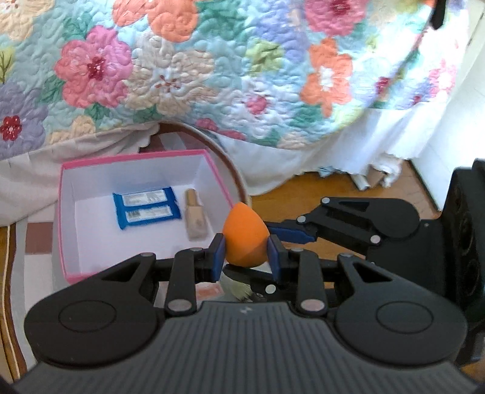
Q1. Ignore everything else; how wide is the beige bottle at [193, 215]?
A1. The estimated width of the beige bottle at [193, 215] is 4 centimetres.

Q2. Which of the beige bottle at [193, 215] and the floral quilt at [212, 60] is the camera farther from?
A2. Looking at the beige bottle at [193, 215] and the floral quilt at [212, 60], the one further back is the beige bottle.

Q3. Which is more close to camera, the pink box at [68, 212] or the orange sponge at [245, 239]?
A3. In the comparison between the pink box at [68, 212] and the orange sponge at [245, 239], the closer to the camera is the orange sponge.

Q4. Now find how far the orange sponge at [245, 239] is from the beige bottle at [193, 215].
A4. The estimated distance from the orange sponge at [245, 239] to the beige bottle at [193, 215] is 29 centimetres.

